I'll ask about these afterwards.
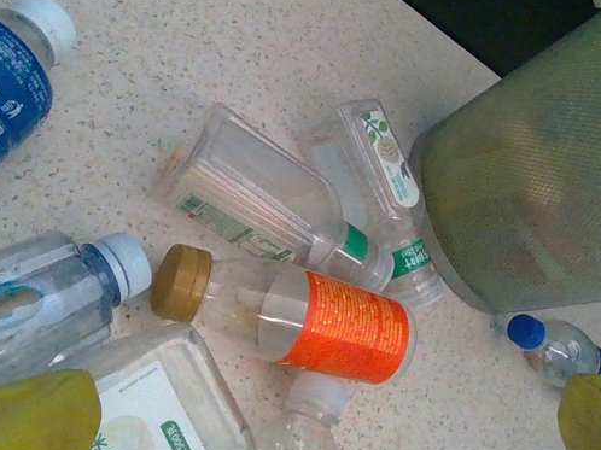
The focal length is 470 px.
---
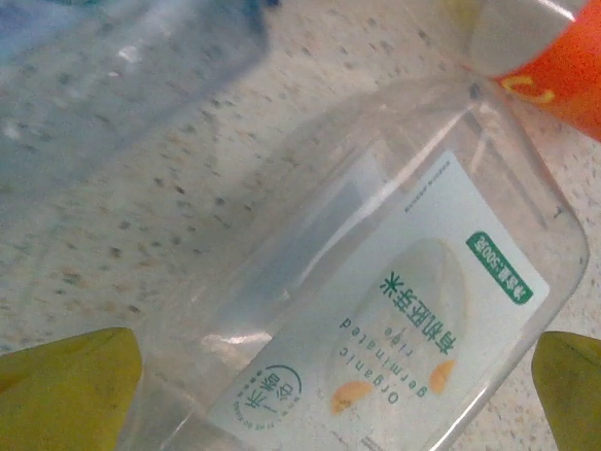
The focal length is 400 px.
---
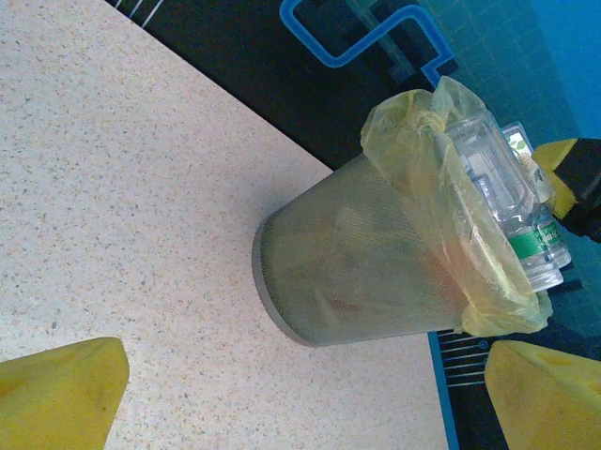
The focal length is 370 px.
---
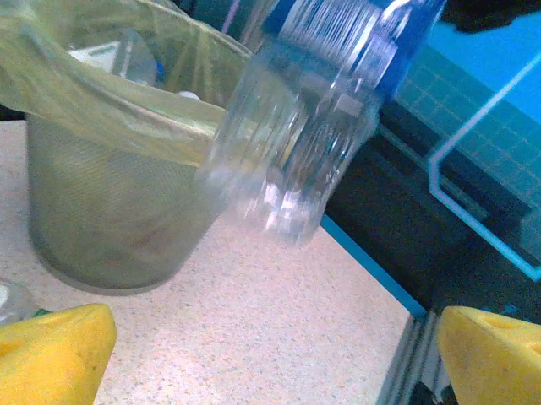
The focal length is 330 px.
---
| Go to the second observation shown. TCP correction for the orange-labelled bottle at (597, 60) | Right by 79 mm / up by 57 mm. |
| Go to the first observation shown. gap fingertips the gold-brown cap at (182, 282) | 158 mm. |
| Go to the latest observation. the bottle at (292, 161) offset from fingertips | Right by 6 mm / up by 30 mm / forward by 51 mm. |
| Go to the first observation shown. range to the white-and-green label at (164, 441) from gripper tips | 134 mm. |
